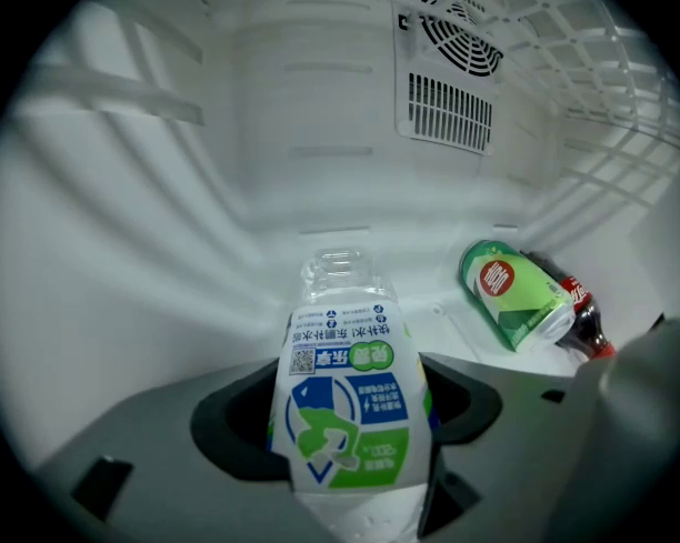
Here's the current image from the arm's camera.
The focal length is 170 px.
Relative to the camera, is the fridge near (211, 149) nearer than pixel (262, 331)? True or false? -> true
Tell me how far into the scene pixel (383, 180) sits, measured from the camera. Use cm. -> 10.8 centimetres
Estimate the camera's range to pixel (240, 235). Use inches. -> 4.2 inches
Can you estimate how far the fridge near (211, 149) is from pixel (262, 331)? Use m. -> 0.134 metres
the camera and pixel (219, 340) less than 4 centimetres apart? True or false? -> false
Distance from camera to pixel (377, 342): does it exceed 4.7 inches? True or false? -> false
